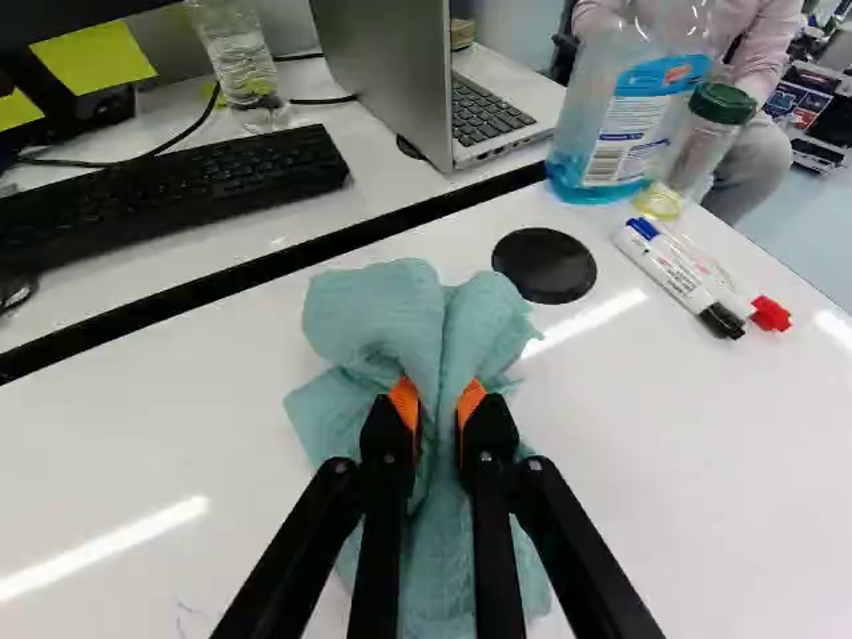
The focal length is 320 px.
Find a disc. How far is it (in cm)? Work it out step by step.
Pixel: (545, 264)
Edges: (511, 232), (581, 296)
Size in pixels = √((581 − 511)² + (296 − 232)²) = 95 px
Actual size ≈ 8.7 cm
Depth = focal length × actual size / size in pixels = 320 × 8.7 / 95 = 29.3 cm
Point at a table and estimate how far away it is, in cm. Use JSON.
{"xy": [744, 445], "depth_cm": 19.7}
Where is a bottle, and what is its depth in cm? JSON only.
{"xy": [631, 115], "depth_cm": 24.8}
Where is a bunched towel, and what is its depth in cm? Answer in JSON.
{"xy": [381, 317], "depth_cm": 15.9}
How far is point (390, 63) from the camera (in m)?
0.308
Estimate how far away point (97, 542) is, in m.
0.171
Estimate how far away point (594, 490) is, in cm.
18.6
